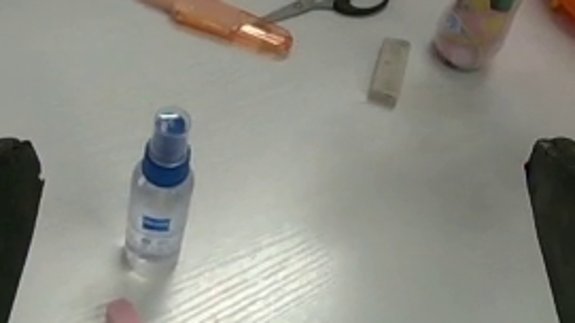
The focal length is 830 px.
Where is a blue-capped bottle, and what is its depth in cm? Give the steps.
Location: (164, 179)
Edges: (133, 187), (192, 193)
Size in pixels = √((192 - 133)² + (193 - 187)²) = 59 px
Physical size ≈ 2.9 cm
Depth = focal length · physical size / size in pixels = 830 · 2.9 / 59 = 40.8 cm
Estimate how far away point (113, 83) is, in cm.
53.2
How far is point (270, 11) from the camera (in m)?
0.602
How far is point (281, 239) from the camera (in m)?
0.489
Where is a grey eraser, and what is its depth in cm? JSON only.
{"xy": [385, 88], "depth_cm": 57.3}
